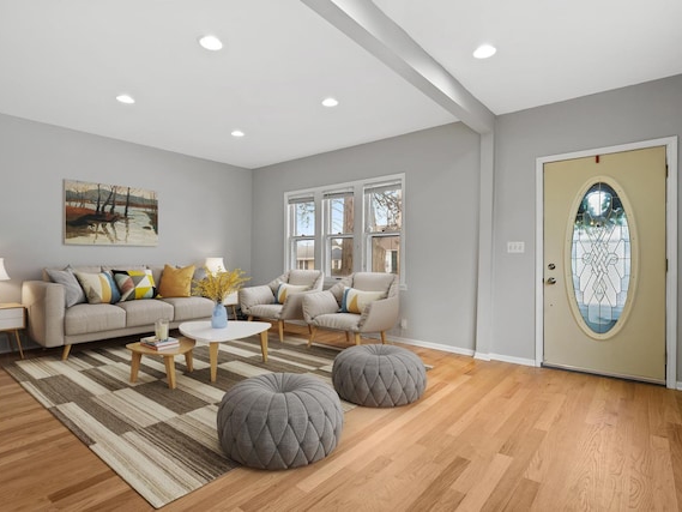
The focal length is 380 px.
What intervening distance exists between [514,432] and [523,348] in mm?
1714

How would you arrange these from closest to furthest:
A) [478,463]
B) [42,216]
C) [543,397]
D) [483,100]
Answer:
[478,463] < [543,397] < [483,100] < [42,216]

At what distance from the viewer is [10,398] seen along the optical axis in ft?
9.31

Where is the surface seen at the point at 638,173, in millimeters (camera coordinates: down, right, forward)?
(-721, 2591, 3373)

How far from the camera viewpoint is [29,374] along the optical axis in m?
3.38

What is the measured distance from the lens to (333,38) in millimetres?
2717

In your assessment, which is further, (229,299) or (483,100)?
(229,299)

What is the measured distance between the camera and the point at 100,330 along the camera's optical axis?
13.3 feet

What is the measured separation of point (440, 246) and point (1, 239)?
16.1 ft

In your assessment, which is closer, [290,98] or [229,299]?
[290,98]

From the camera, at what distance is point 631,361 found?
3.40m

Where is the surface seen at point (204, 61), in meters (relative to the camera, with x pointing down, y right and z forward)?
(-1.55, -1.09, 3.05)

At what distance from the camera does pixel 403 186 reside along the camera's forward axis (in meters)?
4.84

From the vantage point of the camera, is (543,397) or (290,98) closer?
(543,397)

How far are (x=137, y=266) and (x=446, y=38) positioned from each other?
14.9 feet

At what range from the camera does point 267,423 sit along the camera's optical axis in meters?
1.91

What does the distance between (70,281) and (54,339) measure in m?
0.70

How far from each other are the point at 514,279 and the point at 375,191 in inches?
83.6

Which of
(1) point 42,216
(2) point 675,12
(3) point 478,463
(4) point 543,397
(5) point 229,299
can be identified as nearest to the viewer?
(3) point 478,463

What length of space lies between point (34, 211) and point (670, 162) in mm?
6393

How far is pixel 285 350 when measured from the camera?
4.29 m

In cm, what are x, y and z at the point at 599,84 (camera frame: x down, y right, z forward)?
(-150, 227, 338)

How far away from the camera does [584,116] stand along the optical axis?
3.63 meters
